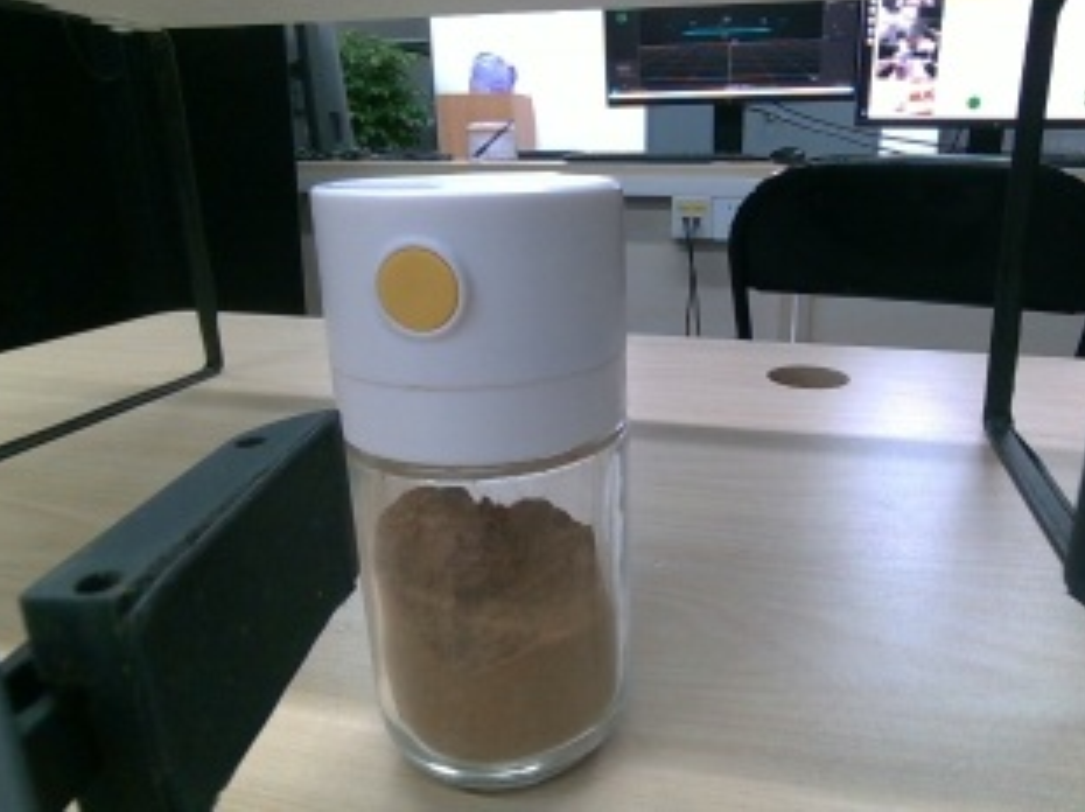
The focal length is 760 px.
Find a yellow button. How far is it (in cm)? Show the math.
Pixel: (414, 274)
Edge pixels: (418, 246), (418, 330)
Size in the image = 330 − 246 = 84 px
Physical size ≈ 1.4 cm
Depth = focal length × physical size ÷ size in the image = 760 × 1.4 ÷ 84 = 12.7 cm
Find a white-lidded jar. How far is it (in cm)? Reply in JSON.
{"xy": [474, 260], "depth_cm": 12.5}
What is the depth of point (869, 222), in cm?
87.1
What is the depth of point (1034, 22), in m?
0.33
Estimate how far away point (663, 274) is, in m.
1.59
